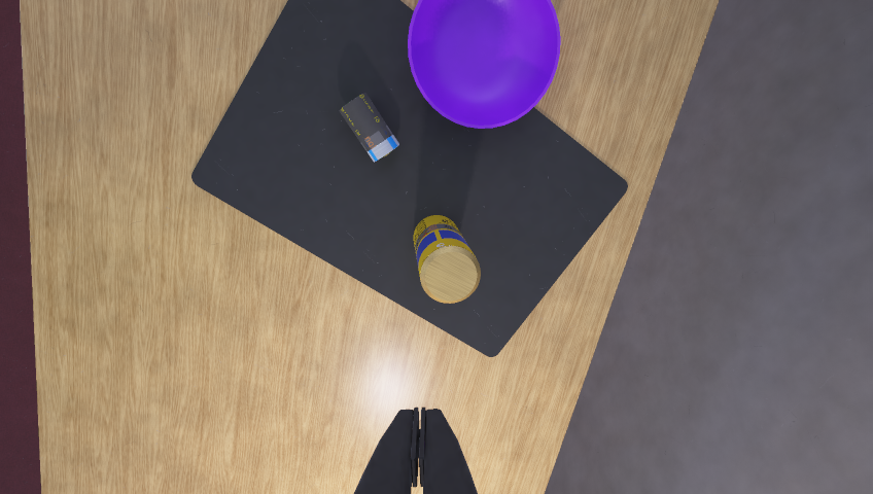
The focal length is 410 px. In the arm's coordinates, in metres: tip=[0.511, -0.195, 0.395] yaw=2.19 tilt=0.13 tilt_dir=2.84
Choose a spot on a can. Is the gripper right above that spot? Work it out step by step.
Can: at (445, 260)
Spot straight below the gripper: (402, 221)
Gap right in the image ≈ 0.034 m
Gap up in the image ≈ -0.004 m
Image right, in the arm's axes = (cos(yaw), sin(yaw)) = (cos(2.19), sin(2.19)) = (-0.580, 0.814)
Image up, in the arm's axes = (-sin(yaw), cos(yaw)) = (-0.814, -0.580)
Move = gap right · image right + gap up · image up = 0.034 · (-0.580, 0.814) + (-0.004) · (-0.814, -0.580) = (-0.016, 0.030) m
Goal = tip + move = (0.511, -0.195) + (-0.016, 0.030) = (0.495, -0.165) m
Distance to move = √((-0.016)² + 0.030²) = 0.034 m
Lined up (within 0.02 m)? 0.034 ≥ 0.02, so no
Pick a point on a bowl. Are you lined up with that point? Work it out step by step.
Bowl: at (484, 57)
Spot straight below the gripper: (402, 221)
Gap right in the image ≈ 0.094 m
Gap up in the image ≈ 0.171 m
Image right, in the arm's axes = (cos(yaw), sin(yaw)) = (cos(2.19), sin(2.19)) = (-0.580, 0.814)
Image up, in the arm's axes = (-sin(yaw), cos(yaw)) = (-0.814, -0.580)
Move = gap right · image right + gap up · image up = 0.094 · (-0.580, 0.814) + 0.171 · (-0.814, -0.580) = (-0.194, -0.023) m
Goal = tip + move = (0.511, -0.195) + (-0.194, -0.023) = (0.317, -0.218) m
Distance to move = √((-0.194)² + (-0.023)²) = 0.195 m
Lined up (within 0.02 m)? 0.195 ≥ 0.02, so no
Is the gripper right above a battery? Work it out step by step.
Battery: at (369, 127)
Spot straight below the gripper: (402, 221)
Gap right in the image ≈ -0.028 m
Gap up in the image ≈ 0.105 m
Image right, in the arm's axes = (cos(yaw), sin(yaw)) = (cos(2.19), sin(2.19)) = (-0.580, 0.814)
Image up, in the arm's axes = (-sin(yaw), cos(yaw)) = (-0.814, -0.580)
Move = gap right · image right + gap up · image up = -0.028 · (-0.580, 0.814) + 0.105 · (-0.814, -0.580) = (-0.069, -0.084) m
Goal = tip + move = (0.511, -0.195) + (-0.069, -0.084) = (0.442, -0.279) m
Distance to move = √((-0.069)² + (-0.084)²) = 0.109 m
Lined up (within 0.02 m)? 0.109 ≥ 0.02, so no
